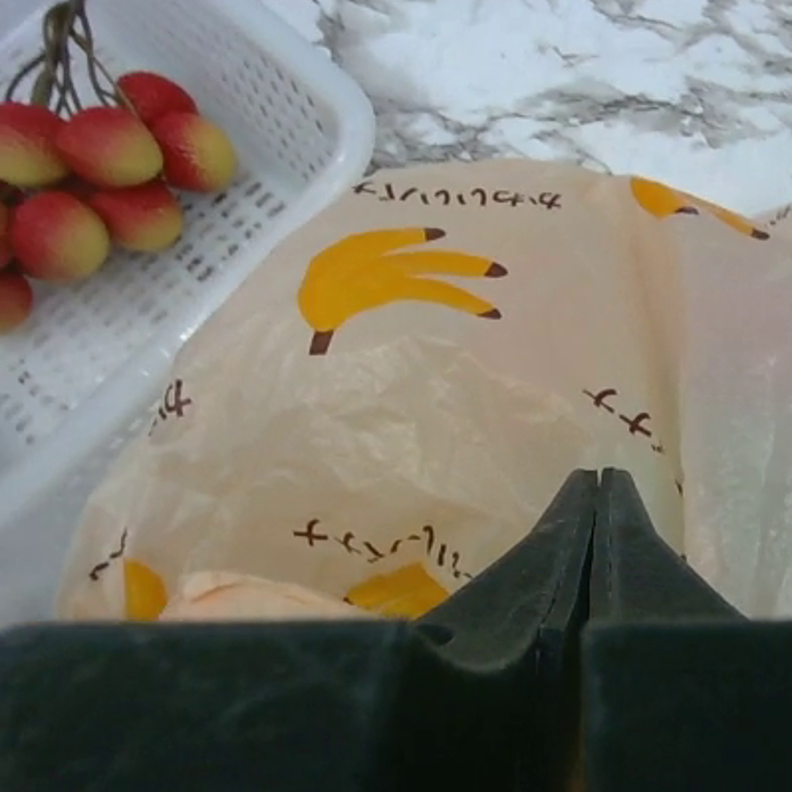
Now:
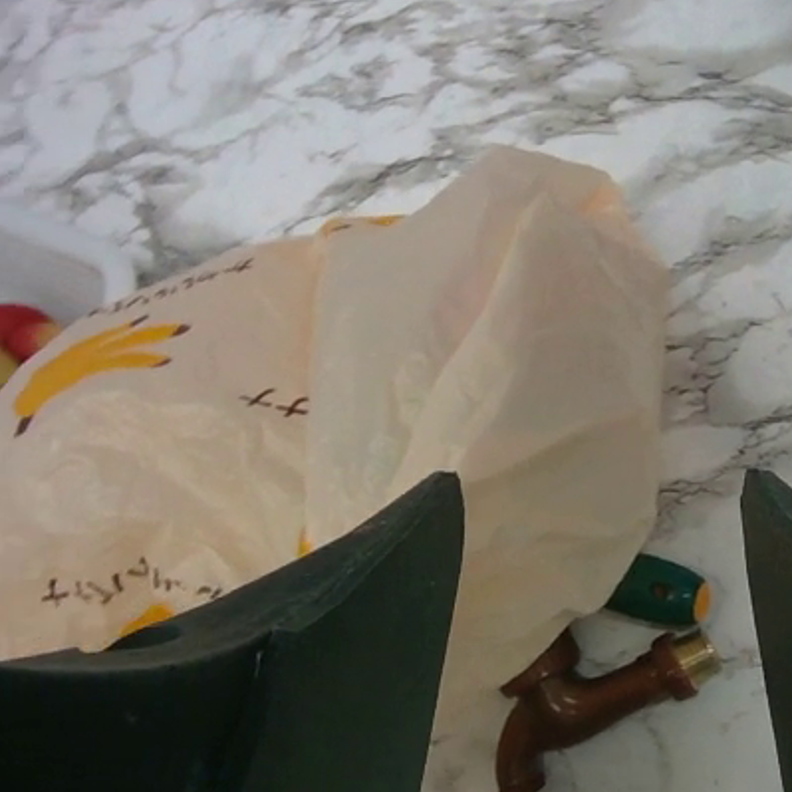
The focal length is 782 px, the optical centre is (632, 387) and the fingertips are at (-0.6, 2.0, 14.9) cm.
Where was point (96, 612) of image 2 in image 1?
[356, 565]
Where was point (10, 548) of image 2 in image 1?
[282, 483]
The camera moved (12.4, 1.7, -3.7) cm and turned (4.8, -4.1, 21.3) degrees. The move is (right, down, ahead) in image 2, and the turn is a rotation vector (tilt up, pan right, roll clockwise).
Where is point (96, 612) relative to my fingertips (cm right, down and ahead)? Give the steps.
Same point in image 1: (356, 565)
Lens distortion: small
With the camera's turn undone = (356, 565) rotated by (-4.8, 4.1, -21.3) degrees = (505, 709)
Disparity in x = 505 - 96 = 409 px
Pixels from centre = 505 - 632 = -127 px
Depth = (focal length · move right - pixels from centre · move ahead) / disparity = (782 · 12.4 - (-127) · (-3.7)) / 409 = (9696.8 - 469.9) / 409 = 9226.9 / 409 = 22.6 cm
Right of the camera ≈ -15.7 cm
Down from the camera ≈ 6.6 cm
From the fingertips = (right, down, depth) - fingertips = (-15.7, 6.6, 22.6) - (-0.6, 2.0, 14.9) = (-15.1, 4.6, 7.7) cm
Between the fingers? no
